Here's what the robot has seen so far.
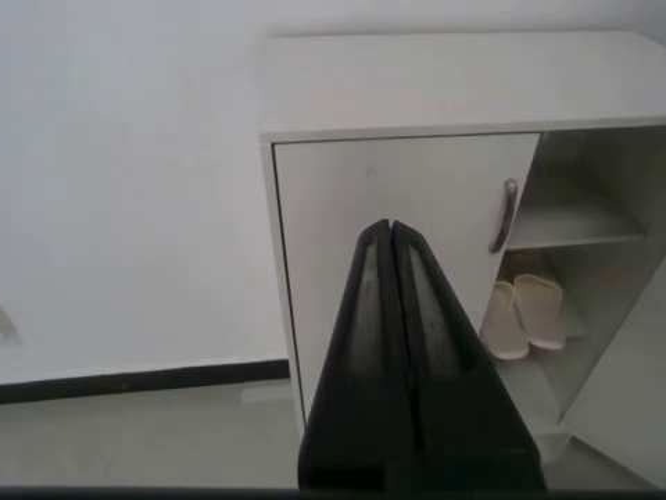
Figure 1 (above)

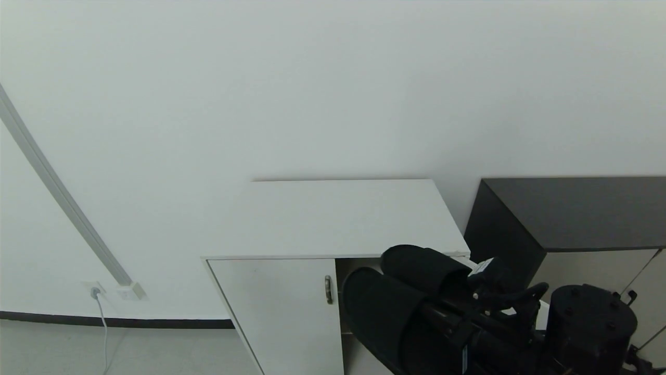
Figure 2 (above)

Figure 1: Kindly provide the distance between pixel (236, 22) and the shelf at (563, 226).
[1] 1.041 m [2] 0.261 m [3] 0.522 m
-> 3
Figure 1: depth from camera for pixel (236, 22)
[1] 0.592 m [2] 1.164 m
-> 1
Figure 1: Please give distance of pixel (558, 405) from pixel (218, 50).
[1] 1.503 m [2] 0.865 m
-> 2
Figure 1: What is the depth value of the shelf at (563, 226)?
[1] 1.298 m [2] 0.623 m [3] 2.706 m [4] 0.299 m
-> 2
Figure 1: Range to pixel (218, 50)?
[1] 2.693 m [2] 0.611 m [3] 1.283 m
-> 2
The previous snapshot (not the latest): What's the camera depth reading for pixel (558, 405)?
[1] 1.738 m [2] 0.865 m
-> 2
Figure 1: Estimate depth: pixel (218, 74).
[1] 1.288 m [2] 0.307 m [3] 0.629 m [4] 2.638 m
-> 3
